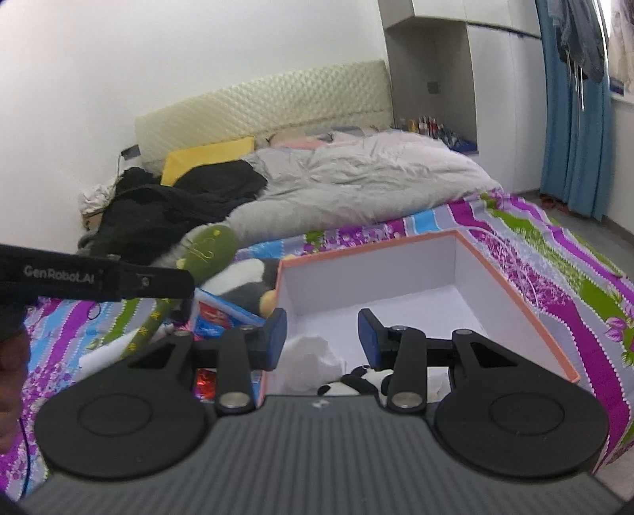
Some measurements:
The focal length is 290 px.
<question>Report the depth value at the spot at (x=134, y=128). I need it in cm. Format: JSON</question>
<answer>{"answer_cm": 175.5}</answer>
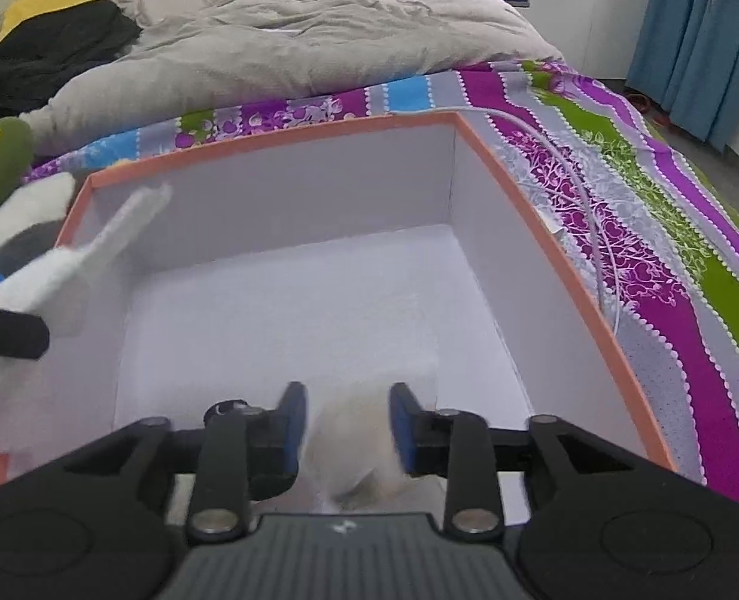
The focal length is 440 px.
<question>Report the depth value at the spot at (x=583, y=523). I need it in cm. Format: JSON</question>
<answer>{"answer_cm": 5.4}</answer>
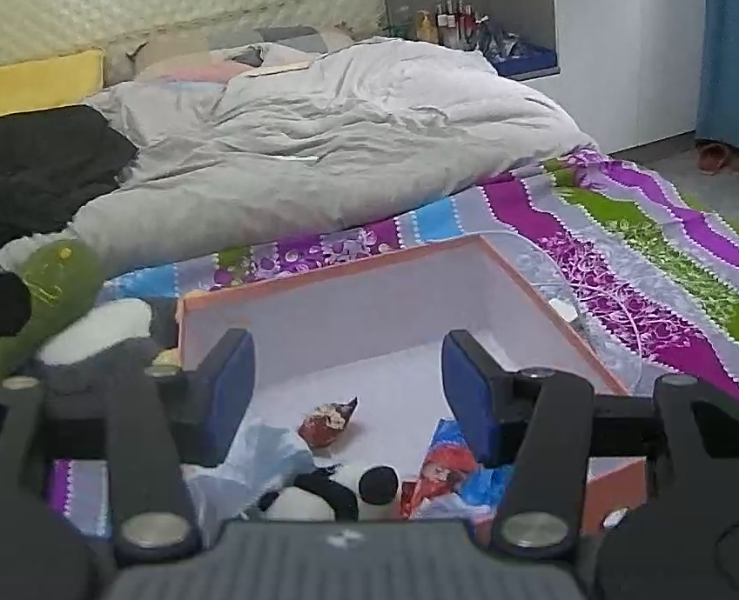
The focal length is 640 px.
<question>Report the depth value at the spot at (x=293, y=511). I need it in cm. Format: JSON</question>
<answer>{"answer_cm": 46.0}</answer>
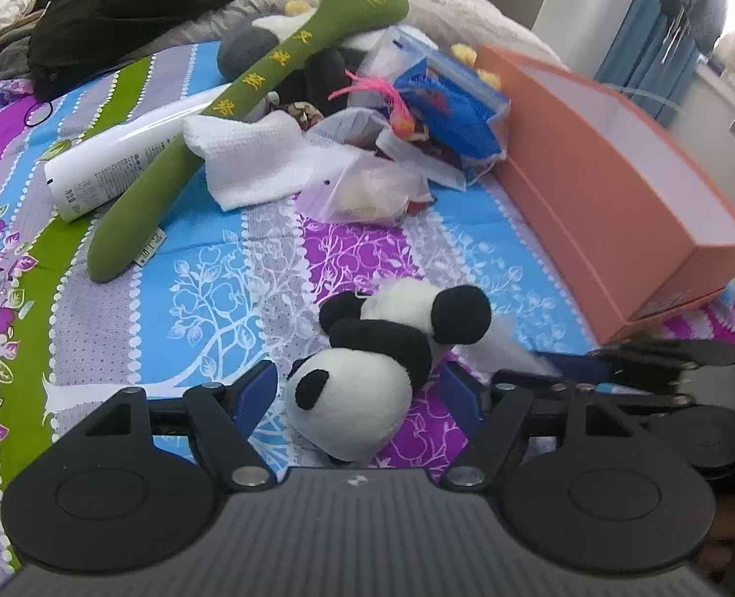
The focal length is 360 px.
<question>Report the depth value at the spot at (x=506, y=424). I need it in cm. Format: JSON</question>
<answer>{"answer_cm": 8.2}</answer>
